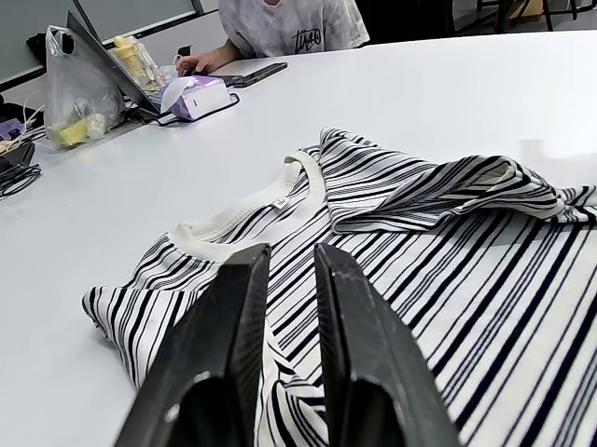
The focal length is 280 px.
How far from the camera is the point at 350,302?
0.066 metres

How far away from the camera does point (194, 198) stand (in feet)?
1.026

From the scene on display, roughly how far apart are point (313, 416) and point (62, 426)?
138 millimetres

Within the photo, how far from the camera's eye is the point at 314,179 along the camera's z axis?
268 millimetres

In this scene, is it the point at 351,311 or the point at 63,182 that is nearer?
the point at 351,311

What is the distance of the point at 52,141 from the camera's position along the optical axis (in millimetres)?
671

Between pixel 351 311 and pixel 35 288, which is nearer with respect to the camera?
pixel 351 311

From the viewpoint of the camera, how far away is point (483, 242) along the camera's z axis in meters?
0.170

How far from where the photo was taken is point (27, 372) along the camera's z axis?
184mm

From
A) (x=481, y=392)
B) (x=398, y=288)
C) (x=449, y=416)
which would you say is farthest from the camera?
(x=398, y=288)

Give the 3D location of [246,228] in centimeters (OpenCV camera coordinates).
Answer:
(-4.6, -0.9, 24.1)

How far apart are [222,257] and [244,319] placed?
0.163m

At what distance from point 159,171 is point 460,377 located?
0.419m

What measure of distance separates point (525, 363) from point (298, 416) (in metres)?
0.099

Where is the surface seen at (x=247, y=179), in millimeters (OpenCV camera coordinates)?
(-59, -68, 317)

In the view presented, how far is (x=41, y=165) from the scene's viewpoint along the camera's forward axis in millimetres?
620

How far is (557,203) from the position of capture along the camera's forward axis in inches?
6.35

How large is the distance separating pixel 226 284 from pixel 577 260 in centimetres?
18.1

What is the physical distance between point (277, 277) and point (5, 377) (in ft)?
0.644

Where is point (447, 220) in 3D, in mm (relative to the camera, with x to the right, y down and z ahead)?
(99, -13, 190)

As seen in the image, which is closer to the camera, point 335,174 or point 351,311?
point 351,311

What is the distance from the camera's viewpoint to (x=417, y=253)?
17.7cm

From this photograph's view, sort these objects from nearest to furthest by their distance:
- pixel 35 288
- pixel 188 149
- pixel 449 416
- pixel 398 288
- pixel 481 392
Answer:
1. pixel 449 416
2. pixel 481 392
3. pixel 398 288
4. pixel 35 288
5. pixel 188 149
